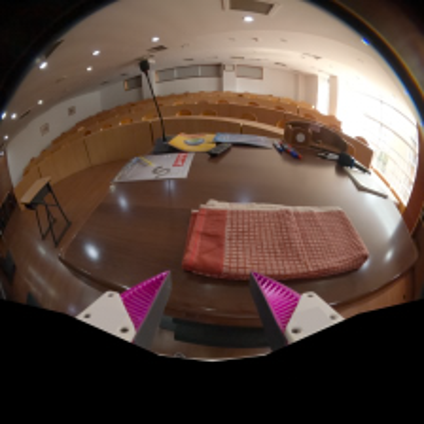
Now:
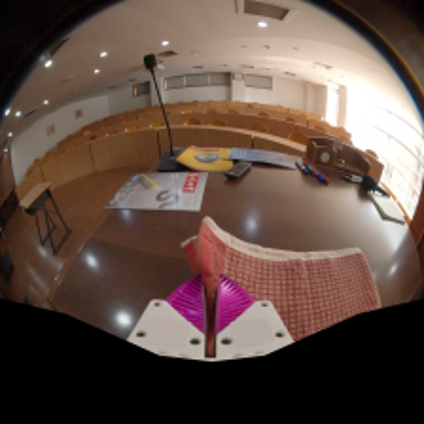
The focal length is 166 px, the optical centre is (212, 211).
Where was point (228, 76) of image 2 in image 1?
[218, 68]
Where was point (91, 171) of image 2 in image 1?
[87, 165]
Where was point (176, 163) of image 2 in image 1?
[168, 146]
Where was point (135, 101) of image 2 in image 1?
[127, 95]
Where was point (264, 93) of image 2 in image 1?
[254, 83]
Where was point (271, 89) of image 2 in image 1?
[262, 79]
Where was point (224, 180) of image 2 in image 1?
[207, 158]
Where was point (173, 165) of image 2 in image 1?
[165, 148]
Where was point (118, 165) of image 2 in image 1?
[113, 158]
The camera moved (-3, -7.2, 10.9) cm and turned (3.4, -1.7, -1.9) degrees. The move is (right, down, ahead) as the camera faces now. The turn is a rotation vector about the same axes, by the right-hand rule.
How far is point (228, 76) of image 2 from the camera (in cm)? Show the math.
In image 1: (218, 68)
Lens distortion: too large to triangulate
Estimated depth ≈ 510.1 cm
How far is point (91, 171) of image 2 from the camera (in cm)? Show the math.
In image 1: (87, 165)
Lens distortion: too large to triangulate
Estimated depth ≈ 304.7 cm
